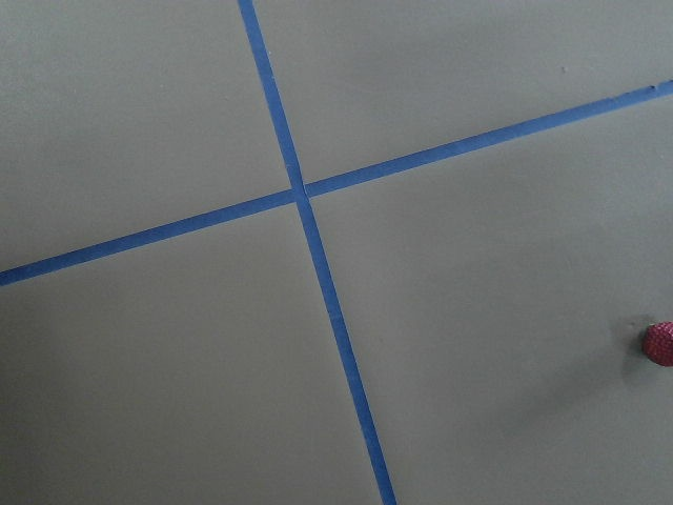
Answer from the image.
Measured in 3D, the distance from point [261, 286] to point [503, 209] is 7.2 inches.
The distance from the camera to point [515, 466] is 14.1 inches.
From point [515, 466] to point [415, 58] it is 12.0 inches.
Seen from the camera, point [181, 423] lies at a depth of 14.0 inches.
